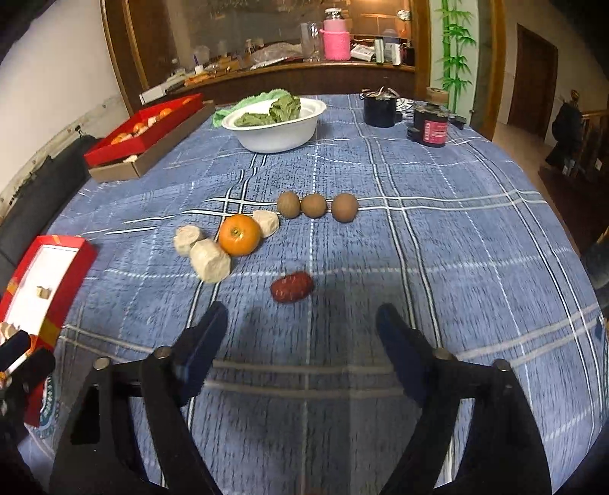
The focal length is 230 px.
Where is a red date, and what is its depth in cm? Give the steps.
Pixel: (292, 286)
Edge pixels: (271, 294), (313, 281)
Size in the image = √((313 - 271)² + (294 - 281)²) = 44 px
True size ≈ 2.9 cm
Distance from the camera = focal length · true size / size in the image = 230 · 2.9 / 44 = 15.2 cm
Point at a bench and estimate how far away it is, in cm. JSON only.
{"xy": [437, 267], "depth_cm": 15.8}
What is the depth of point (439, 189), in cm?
21.9
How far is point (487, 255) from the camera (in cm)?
15.5
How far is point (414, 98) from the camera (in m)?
0.552
